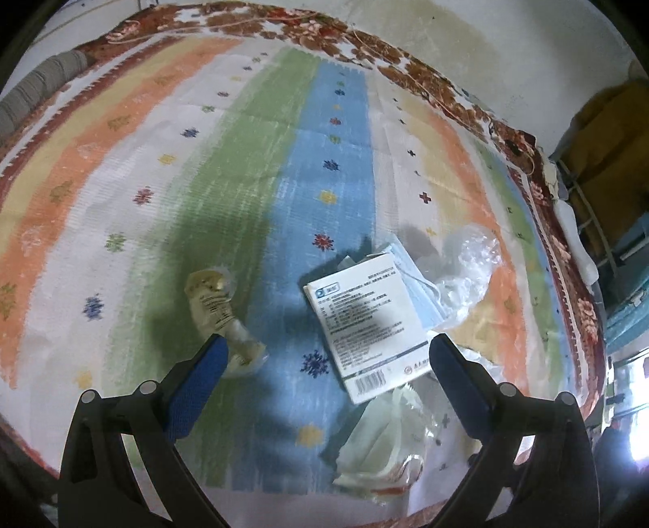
**Question:** Which of the crumpled wrapper at (221, 315) and the white box at (361, 325) is the camera farther from? Answer in a sentence.
**Answer:** Of the crumpled wrapper at (221, 315) and the white box at (361, 325), the one sitting further away is the white box.

**Question:** Please verify whether the lens is less than 40 cm from the spot at (425, 358).
**Answer:** Yep

**Question:** Which is nearest the camera out of the spot at (327, 435) and the spot at (228, 457)? Answer in a sentence.
**Answer:** Looking at the spot at (327, 435) and the spot at (228, 457), the camera sits closer to the spot at (228, 457).

**Question:** How much is the distance from the crumpled wrapper at (221, 315) to the white box at (361, 325)? Report lengths in centimetres. Answer in a sentence.
**Answer:** The segment joining the crumpled wrapper at (221, 315) and the white box at (361, 325) has a length of 9.8 cm.

**Question:** Is the spot at (198, 274) nearer to the point the photo was taken from than the spot at (192, 233)?
**Answer:** Yep

**Question:** The spot at (468, 443) is how far from the camera? Report lengths in centimetres. Answer in a sentence.
**Answer:** The camera sees the spot at (468, 443) at a depth of 19.2 cm.

**Question:** What distance is the spot at (220, 211) from the camera at? Report lengths in centimetres. Answer in a sentence.
**Answer:** Along the camera's viewing axis, the spot at (220, 211) is 21.3 cm out.

